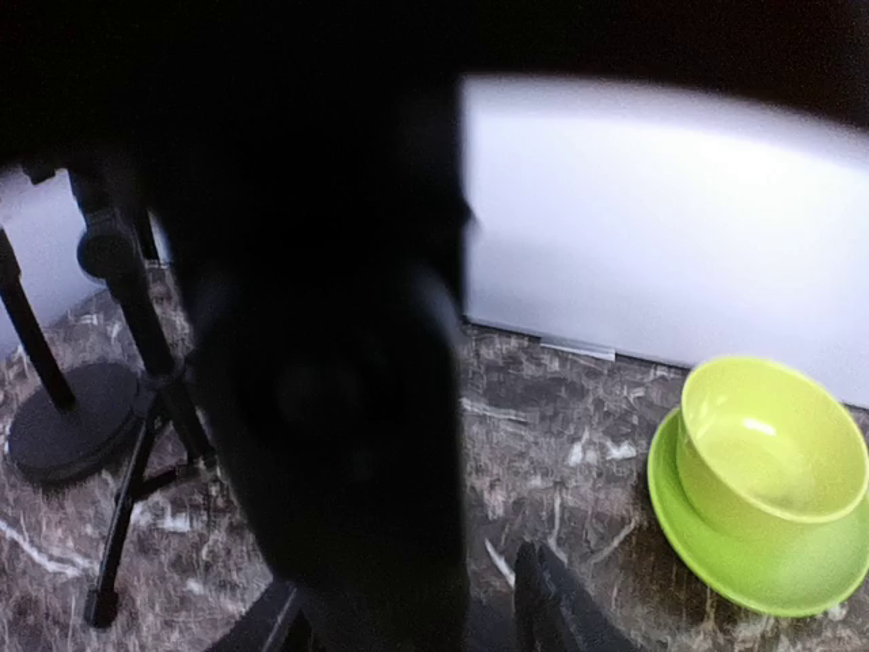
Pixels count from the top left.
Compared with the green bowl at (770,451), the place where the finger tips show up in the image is lower.
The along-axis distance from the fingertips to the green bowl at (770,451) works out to 9.6 centimetres.
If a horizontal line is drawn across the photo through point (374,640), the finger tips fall above it.
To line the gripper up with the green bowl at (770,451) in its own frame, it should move 19.9 centimetres to the right and 6.7 centimetres down.
